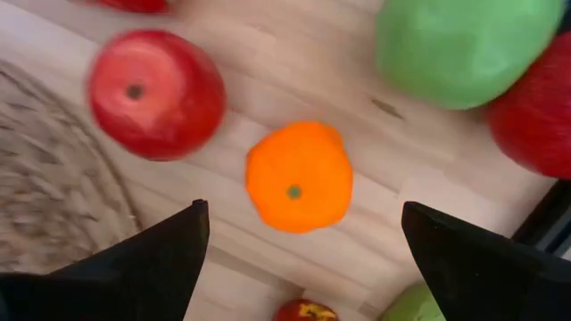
Operator: Making a two-panel strip of the red apple and the orange fruit @ <299, 176> arranged as they are in the photo, which panel goes on the left, the orange fruit @ <299, 176> or the red apple?
Robot: The red apple.
Operator: Moving the green fruit @ <468, 45> which way, right or left, would make it more off-centre in the picture?
Robot: Right.
Operator: If someone named the wrong side of the green fruit @ <468, 45> for the red apple from the camera's view, which side would a correction say: right or left?
Robot: Left.
